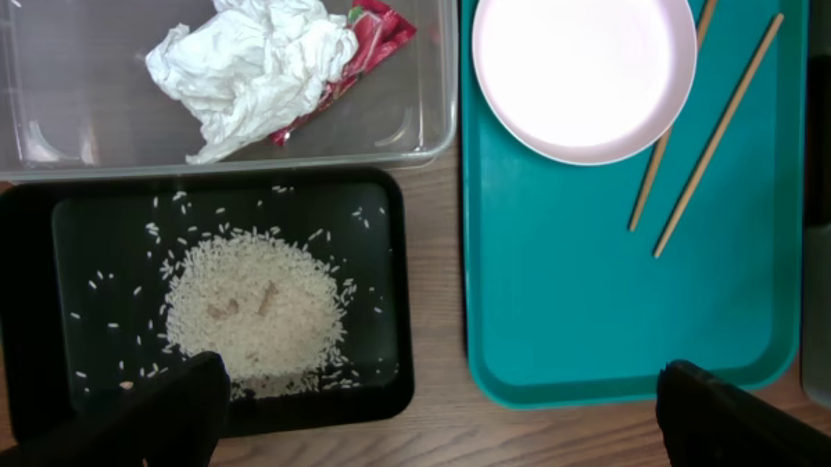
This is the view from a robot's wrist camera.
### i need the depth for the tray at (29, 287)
31.6cm

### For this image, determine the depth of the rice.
35.1cm

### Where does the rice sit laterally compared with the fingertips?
left 15.2cm

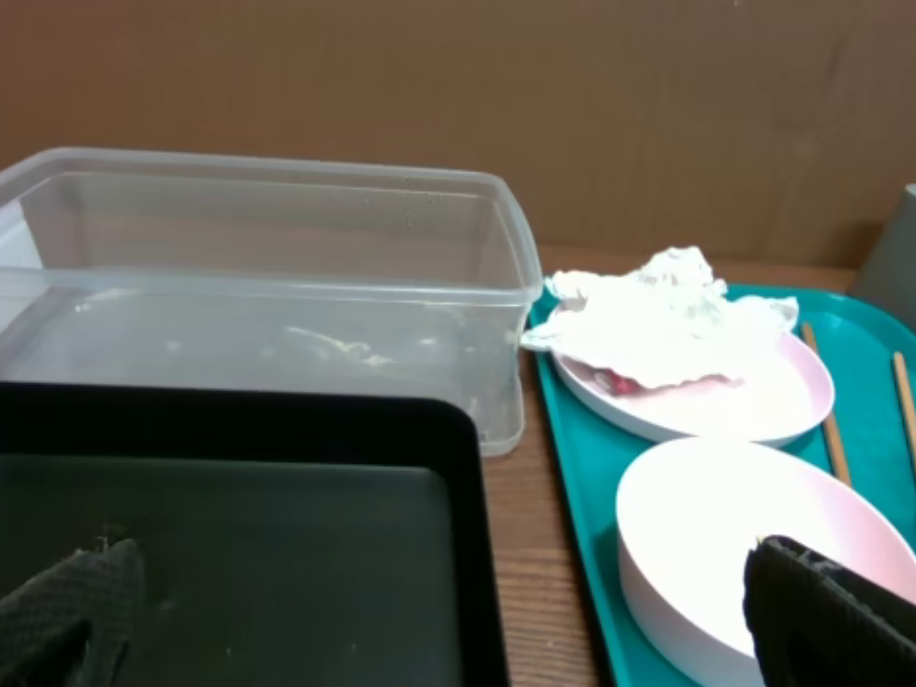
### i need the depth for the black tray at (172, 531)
29.6cm

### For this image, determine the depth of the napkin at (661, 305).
42.5cm

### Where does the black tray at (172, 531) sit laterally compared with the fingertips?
left 12.8cm

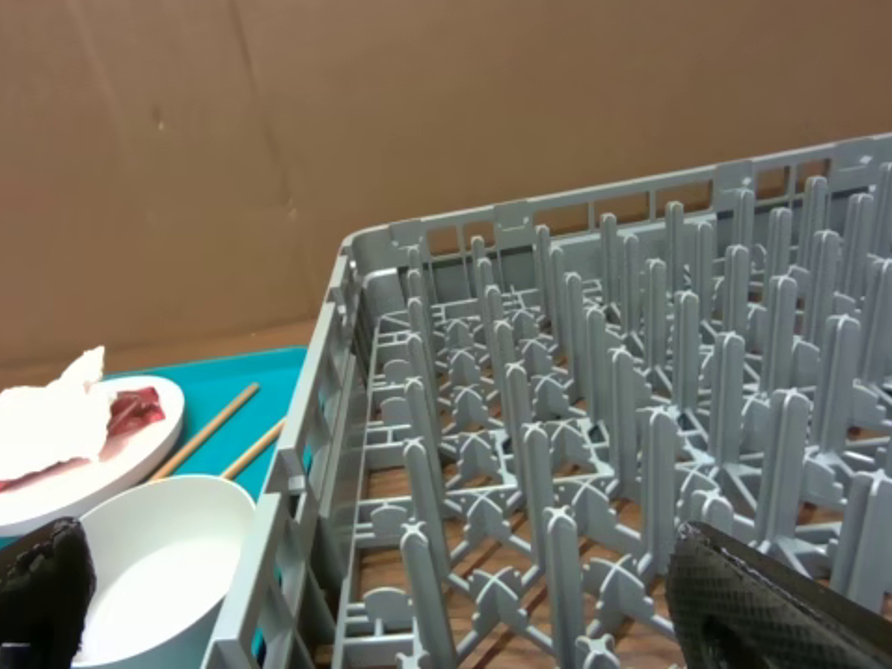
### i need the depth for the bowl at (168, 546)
35.5cm

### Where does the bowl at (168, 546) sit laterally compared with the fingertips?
left 12.4cm

